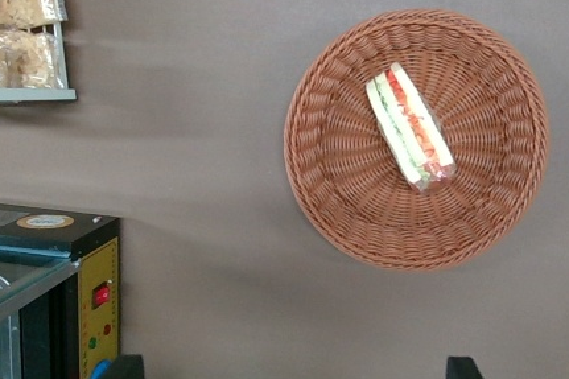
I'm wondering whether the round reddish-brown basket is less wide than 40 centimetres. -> yep
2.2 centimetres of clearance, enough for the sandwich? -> nope
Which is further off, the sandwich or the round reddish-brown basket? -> the round reddish-brown basket
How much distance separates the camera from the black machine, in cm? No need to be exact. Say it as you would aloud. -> forty-five centimetres
